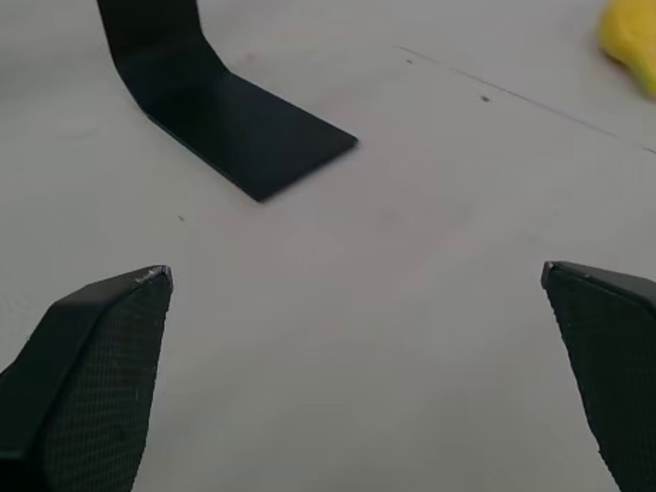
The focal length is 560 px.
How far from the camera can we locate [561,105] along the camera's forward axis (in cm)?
24.6

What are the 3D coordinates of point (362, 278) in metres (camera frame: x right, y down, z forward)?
(0.011, 0.010, 0.177)

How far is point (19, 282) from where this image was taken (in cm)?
17.8

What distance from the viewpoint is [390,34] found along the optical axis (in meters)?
0.306

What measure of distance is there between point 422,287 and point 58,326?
4.81 inches

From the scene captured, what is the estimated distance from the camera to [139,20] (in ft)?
0.818

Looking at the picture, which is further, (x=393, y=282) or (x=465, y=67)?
(x=465, y=67)

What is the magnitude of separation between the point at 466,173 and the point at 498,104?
5.6 cm

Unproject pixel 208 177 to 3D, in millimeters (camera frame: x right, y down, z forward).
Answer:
(-47, -27, 218)

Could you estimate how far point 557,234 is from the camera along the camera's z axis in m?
0.188

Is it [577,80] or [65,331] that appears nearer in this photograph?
[65,331]

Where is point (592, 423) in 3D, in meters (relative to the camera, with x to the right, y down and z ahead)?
(0.041, 0.028, 0.090)

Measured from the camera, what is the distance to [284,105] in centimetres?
25.3

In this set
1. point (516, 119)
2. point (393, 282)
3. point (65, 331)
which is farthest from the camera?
point (516, 119)

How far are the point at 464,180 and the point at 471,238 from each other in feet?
0.105

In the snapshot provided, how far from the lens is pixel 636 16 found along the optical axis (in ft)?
0.882

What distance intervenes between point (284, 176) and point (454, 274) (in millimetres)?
77

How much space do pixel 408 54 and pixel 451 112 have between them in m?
0.061

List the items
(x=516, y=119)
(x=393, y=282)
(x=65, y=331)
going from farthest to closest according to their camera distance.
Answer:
(x=516, y=119) > (x=393, y=282) > (x=65, y=331)

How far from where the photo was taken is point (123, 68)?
0.839 ft

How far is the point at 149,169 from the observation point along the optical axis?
223mm

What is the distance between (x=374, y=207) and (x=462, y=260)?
0.126 ft

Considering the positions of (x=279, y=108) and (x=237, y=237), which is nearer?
(x=237, y=237)
